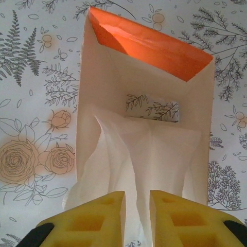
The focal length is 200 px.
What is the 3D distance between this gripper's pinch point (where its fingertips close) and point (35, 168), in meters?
0.138

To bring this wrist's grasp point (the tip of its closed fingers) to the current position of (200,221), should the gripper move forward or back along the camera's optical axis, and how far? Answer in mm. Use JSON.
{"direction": "back", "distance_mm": 26}

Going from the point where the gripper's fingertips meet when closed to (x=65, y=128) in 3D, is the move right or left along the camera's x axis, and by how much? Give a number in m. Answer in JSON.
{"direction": "left", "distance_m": 0.064}

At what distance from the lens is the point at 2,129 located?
19.9 cm

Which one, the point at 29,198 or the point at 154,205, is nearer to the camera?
the point at 154,205

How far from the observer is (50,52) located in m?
0.206

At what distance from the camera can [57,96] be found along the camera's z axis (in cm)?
20.3

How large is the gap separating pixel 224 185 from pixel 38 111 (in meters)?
0.203

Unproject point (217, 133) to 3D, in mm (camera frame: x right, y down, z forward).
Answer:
(99, 11, 206)

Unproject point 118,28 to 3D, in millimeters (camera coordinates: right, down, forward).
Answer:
(-2, -37, 80)

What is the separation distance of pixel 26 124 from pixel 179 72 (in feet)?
0.545

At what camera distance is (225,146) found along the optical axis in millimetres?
205

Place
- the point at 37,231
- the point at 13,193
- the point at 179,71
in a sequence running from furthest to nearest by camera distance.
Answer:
1. the point at 13,193
2. the point at 179,71
3. the point at 37,231

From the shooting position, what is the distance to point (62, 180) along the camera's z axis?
197 millimetres

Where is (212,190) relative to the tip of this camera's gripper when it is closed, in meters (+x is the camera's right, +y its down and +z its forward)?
(0.085, 0.034, 0.108)

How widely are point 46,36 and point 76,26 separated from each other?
0.032 m

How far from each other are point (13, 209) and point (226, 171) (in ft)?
0.698

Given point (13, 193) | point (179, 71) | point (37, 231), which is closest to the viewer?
point (37, 231)

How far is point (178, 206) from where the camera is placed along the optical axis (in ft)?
0.237

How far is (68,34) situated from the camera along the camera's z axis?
8.21 inches

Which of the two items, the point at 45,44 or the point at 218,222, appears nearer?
the point at 218,222

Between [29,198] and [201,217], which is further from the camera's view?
[29,198]

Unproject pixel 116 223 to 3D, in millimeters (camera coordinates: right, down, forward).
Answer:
(-2, 32, 64)

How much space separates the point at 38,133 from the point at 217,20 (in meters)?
0.225

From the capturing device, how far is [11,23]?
0.207 metres

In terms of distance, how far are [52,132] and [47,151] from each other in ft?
0.062

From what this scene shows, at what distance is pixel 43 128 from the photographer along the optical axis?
0.656 ft
